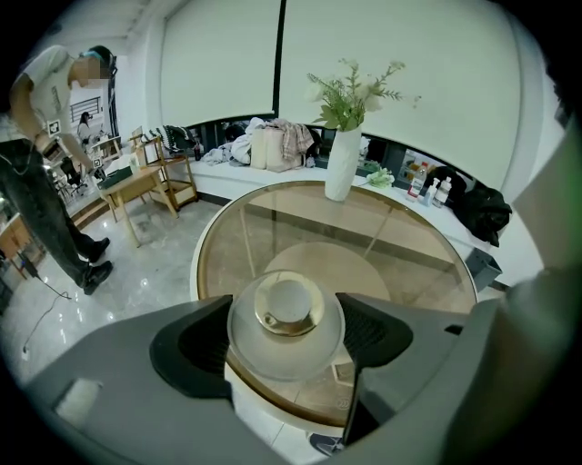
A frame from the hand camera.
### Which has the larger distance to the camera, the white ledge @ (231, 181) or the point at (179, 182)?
point at (179, 182)

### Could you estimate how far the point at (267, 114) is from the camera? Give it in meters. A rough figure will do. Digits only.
0.81

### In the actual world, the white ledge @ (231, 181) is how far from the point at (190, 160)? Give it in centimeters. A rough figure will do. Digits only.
70

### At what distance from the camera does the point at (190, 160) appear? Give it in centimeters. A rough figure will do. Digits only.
118

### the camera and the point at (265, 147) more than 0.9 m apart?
No.

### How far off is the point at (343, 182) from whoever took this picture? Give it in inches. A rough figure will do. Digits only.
13

